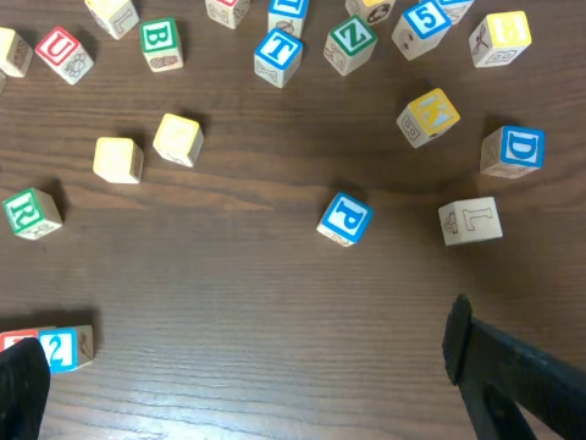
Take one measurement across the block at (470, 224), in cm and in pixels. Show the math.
Physical span ≈ 3.1 cm
Opposite edges: (466, 201), (473, 241)
Span in the image = √((473 − 466)² + (241 − 201)²) = 41 px
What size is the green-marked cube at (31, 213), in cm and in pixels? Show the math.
Physical span ≈ 3.9 cm
Opposite edges: (21, 192), (43, 236)
Span in the image = √((43 − 21)² + (236 − 192)²) = 49 px
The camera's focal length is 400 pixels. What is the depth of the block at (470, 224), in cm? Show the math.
Depth = focal length × physical span / span in the image = 400 × 3.1 / 41 = 30.2 cm
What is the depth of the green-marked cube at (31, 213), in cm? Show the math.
Depth = focal length × physical span / span in the image = 400 × 3.9 / 49 = 31.8 cm
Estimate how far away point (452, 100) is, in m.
0.340
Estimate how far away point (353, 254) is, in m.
0.321
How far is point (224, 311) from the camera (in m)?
0.319
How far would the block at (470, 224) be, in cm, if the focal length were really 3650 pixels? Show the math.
Depth = focal length × physical span / span in the image = 3650 × 3.1 / 41 = 276.0 cm
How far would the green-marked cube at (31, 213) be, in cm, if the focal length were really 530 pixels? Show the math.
Depth = focal length × physical span / span in the image = 530 × 3.9 / 49 = 42.2 cm
